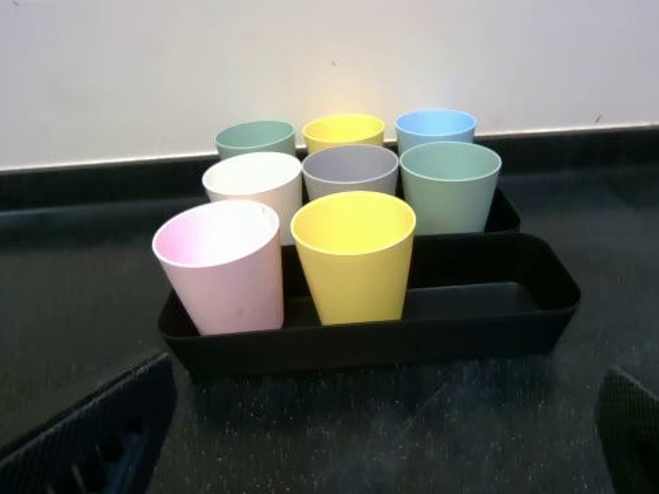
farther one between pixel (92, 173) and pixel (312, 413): Pixel (92, 173).
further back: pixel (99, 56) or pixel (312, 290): Pixel (99, 56).
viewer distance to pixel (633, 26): 417 mm.
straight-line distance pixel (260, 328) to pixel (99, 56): 336 mm.
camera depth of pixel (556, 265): 283 mm.
